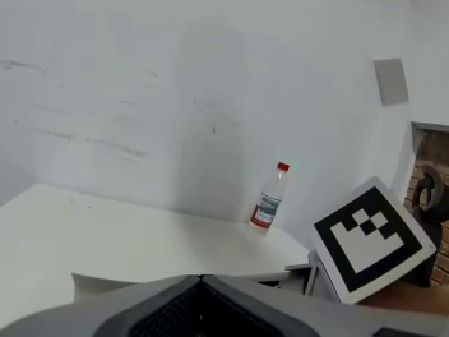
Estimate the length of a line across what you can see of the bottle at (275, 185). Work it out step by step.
Real size: about 19.8 cm
Opposite edges: (259, 226), (285, 164)
Apparent size = sqrt((285 - 259)^2 + (226 - 164)^2) = 67 px
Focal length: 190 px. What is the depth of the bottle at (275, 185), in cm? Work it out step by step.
Depth = focal length * real size / apparent size = 190 * 19.8 / 67 = 56.1 cm
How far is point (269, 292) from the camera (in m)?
0.08
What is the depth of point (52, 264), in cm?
22.9
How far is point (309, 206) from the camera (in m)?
0.74
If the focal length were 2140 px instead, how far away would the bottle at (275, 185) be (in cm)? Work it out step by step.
Depth = focal length * real size / apparent size = 2140 * 19.8 / 67 = 632.4 cm
